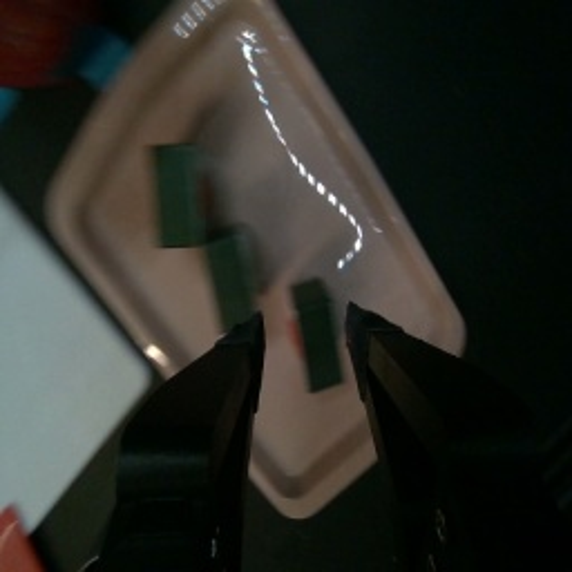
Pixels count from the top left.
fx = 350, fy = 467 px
How far is point [432, 146] from where the picture was taken? -> Its depth is about 203 millimetres.
Point [117, 550] vs point [14, 253]: is the first one farther from the camera? -> No
Point [515, 392] or point [61, 88], farther from camera? -> It would be point [515, 392].
point [148, 351] or point [342, 528] nearer to camera -> Point [148, 351] is closest.
What's the depth to the pink tray near [385, 258]? -> About 211 millimetres.
